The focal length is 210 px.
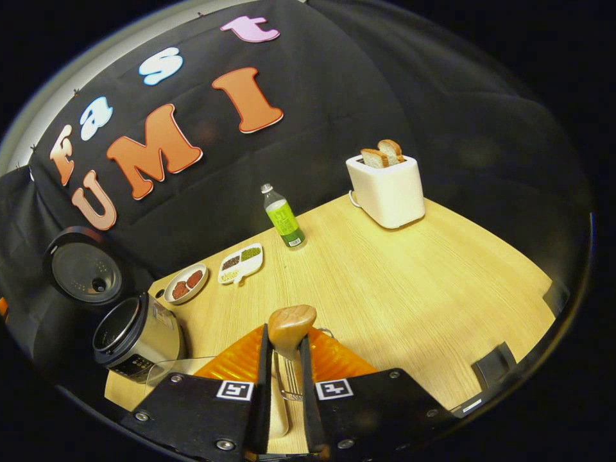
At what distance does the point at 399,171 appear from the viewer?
377 mm

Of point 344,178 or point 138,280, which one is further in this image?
point 138,280

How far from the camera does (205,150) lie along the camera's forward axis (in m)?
0.620

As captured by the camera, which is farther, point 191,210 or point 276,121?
point 191,210

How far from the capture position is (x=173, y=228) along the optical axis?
2.396 feet

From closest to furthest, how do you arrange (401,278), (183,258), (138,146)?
(401,278) < (138,146) < (183,258)

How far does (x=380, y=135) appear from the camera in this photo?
0.699 m

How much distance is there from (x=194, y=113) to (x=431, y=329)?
91.0 centimetres

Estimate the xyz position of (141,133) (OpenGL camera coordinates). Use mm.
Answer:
(-613, 438, -506)

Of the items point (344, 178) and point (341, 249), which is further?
point (344, 178)

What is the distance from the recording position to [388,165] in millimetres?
399

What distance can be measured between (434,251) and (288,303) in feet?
1.036

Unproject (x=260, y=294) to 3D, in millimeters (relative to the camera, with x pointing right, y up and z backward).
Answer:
(-109, -171, -455)

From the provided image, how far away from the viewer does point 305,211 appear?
0.812 m

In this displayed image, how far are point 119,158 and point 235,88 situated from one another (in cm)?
55.7

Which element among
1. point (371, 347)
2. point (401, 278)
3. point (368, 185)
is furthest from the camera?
point (368, 185)

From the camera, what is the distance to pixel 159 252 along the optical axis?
0.770 meters

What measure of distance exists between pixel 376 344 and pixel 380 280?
14.2cm

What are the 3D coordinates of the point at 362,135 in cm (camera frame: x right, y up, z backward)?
(22.0, 41.1, -69.3)

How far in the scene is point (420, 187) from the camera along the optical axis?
0.408m

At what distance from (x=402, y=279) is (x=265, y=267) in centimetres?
36.2

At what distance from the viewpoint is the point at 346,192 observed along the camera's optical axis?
0.800 metres

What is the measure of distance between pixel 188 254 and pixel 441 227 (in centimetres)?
93.1
